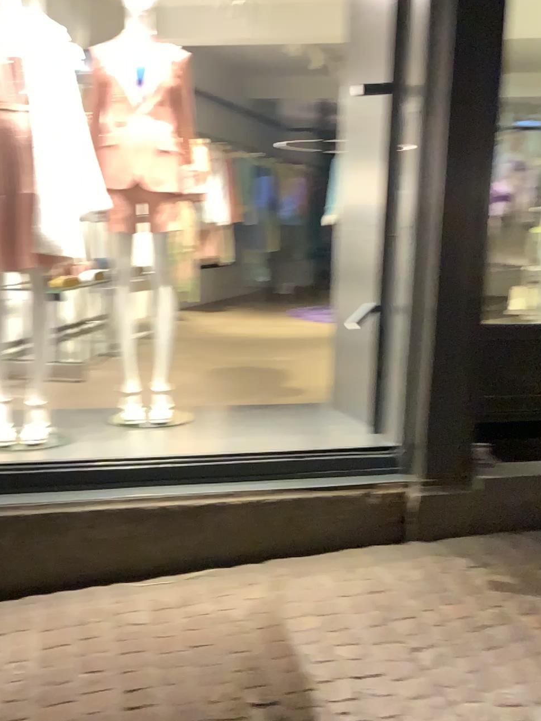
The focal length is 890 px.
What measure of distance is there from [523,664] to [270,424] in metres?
1.93

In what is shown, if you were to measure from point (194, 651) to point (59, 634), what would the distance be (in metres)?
0.46

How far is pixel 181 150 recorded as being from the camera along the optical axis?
377 cm

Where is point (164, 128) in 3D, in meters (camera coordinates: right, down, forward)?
(-0.43, -0.94, 3.73)

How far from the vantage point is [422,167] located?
356 centimetres

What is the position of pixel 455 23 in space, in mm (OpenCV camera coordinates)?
(687, -1244, 3355)

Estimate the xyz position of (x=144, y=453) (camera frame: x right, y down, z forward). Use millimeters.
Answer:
(-483, 357, 3427)

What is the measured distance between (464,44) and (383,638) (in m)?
2.16

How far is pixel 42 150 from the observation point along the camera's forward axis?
3449 millimetres

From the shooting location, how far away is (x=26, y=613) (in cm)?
298

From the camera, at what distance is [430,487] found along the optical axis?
11.7ft

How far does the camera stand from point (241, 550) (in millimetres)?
3364

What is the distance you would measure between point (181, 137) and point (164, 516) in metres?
1.58

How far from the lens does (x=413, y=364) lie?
11.7 ft

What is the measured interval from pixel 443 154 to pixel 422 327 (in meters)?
0.67

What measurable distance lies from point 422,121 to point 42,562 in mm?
2213

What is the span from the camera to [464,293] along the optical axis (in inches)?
138

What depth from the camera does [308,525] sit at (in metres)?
3.42
